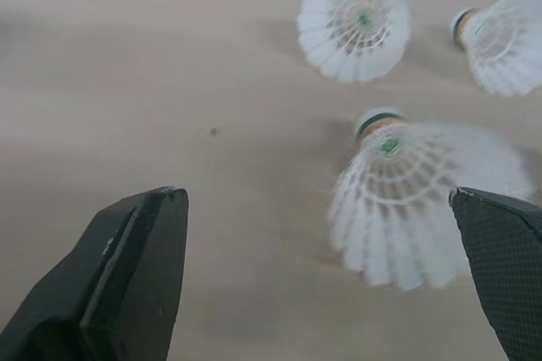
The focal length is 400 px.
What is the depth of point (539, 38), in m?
0.241
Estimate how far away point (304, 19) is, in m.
0.256
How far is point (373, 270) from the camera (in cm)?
14.7
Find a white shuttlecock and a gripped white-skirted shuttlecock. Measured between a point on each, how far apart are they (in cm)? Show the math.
White shuttlecock: at (354, 29), depth ≈ 24.5 cm
Gripped white-skirted shuttlecock: at (394, 231), depth ≈ 15.7 cm
Offset in the image plane ≈ 10.9 cm
Depth offset = 24.5 - 15.7 = 8.8 cm
Total distance = √(offset in the image plane² + depth offset²) = √(10.9² + 8.8²) = 14.0 cm
